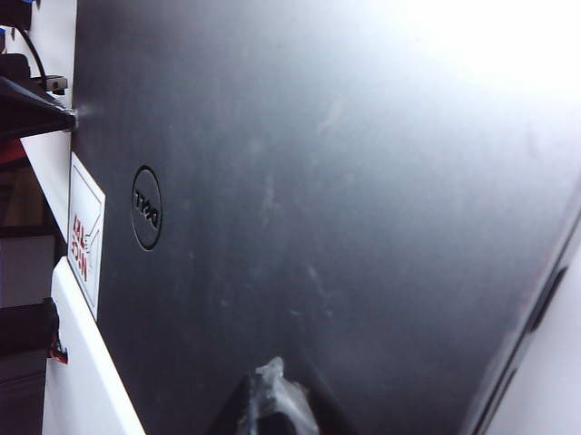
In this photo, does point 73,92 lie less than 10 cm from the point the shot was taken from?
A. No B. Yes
A.
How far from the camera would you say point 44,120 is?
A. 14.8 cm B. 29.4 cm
B.
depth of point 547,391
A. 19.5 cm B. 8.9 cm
B.
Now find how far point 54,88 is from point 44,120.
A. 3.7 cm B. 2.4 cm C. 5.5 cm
A.
